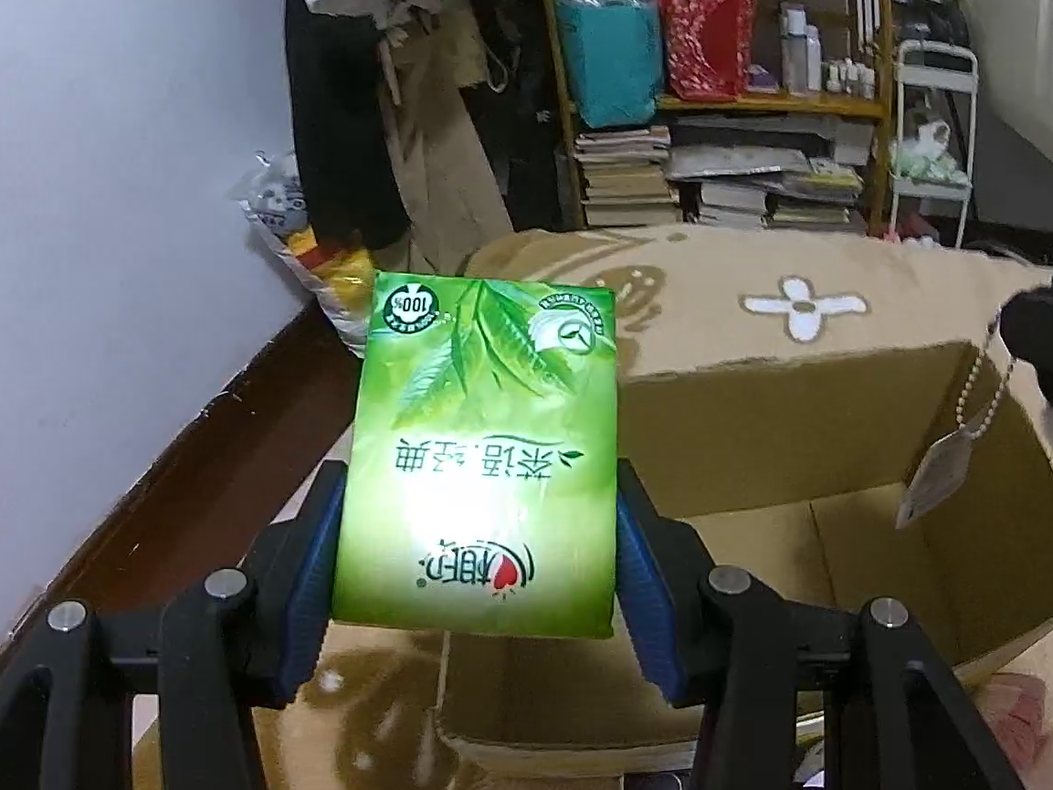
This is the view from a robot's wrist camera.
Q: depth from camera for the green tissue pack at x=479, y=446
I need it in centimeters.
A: Somewhere near 10.2 cm.
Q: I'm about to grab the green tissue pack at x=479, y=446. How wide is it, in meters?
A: I'd say 0.050 m.
